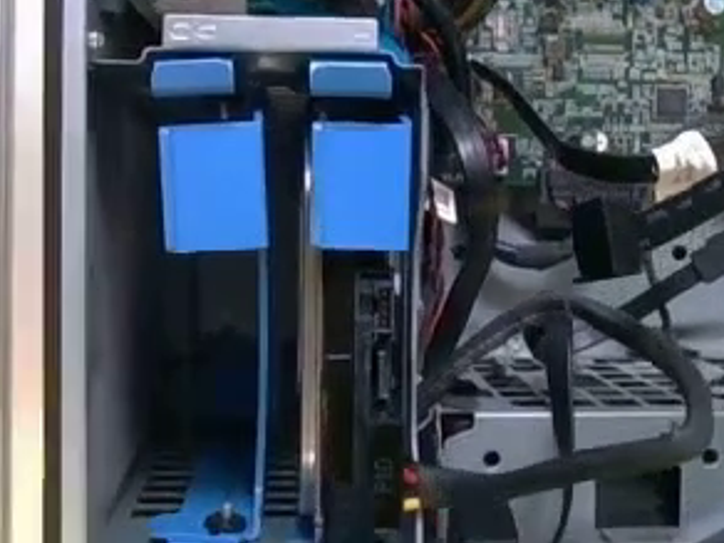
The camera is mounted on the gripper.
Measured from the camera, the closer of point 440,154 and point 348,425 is point 348,425.
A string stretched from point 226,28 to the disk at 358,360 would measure 7 centimeters.
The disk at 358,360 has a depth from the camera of 21 centimeters.
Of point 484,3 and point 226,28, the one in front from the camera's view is point 226,28.
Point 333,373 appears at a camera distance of 21 centimeters.
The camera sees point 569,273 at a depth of 36 centimeters.
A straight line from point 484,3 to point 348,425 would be 13 centimeters long.
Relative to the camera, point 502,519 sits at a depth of 15 centimeters.
